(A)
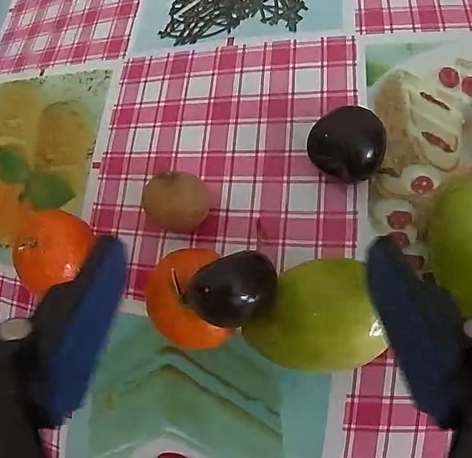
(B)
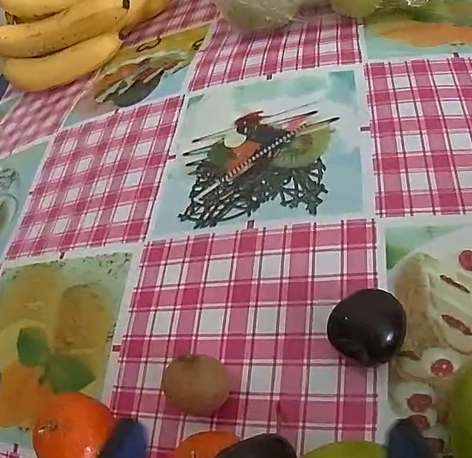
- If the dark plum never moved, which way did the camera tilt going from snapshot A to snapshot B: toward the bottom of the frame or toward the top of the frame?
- Toward the top of the frame.
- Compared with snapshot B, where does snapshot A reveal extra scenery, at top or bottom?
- Bottom.
